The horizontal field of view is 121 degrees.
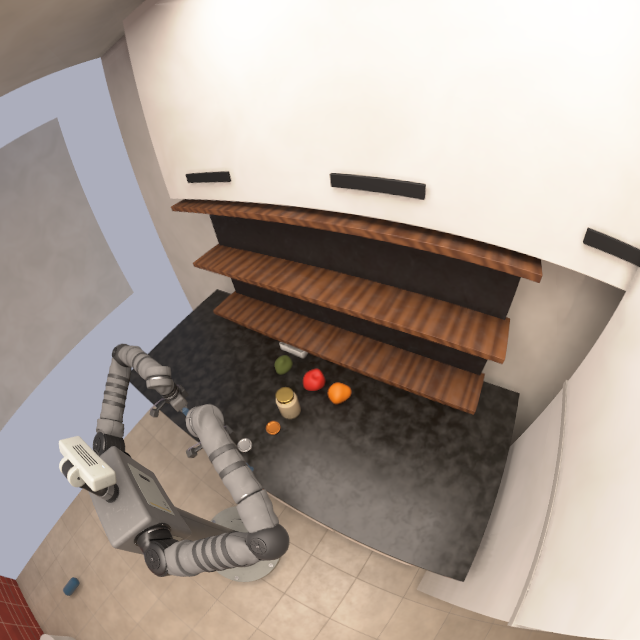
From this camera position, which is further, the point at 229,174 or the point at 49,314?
the point at 49,314

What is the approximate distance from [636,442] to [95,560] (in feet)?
9.912

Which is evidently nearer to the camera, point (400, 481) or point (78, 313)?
point (400, 481)

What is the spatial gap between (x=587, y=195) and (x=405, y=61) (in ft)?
1.572

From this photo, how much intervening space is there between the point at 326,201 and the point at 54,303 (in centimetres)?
384.9

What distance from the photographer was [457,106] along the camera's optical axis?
1.552ft

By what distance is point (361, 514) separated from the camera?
35.00 inches

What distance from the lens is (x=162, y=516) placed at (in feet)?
2.278

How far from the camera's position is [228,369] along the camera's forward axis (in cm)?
142.5

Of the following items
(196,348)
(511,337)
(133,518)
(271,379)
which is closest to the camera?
(133,518)

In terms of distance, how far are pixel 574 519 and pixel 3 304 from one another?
4573 millimetres

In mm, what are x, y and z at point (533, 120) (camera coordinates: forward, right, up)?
(402, 425, 397)

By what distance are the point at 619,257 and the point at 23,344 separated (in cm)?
478.7

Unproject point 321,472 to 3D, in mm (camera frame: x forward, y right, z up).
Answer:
(1022, 6, -564)

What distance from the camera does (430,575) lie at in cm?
116.9

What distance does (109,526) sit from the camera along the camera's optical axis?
1.895 ft

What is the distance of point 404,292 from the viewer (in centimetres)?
107.1

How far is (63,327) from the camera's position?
2.928 meters

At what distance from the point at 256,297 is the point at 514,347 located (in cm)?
131.8

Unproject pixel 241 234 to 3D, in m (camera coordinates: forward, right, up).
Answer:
(1.359, -0.371, 0.404)

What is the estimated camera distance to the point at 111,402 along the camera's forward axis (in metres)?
0.901

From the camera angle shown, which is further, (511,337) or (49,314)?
(49,314)

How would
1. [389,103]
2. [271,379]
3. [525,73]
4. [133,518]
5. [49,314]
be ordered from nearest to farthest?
[525,73], [389,103], [133,518], [271,379], [49,314]
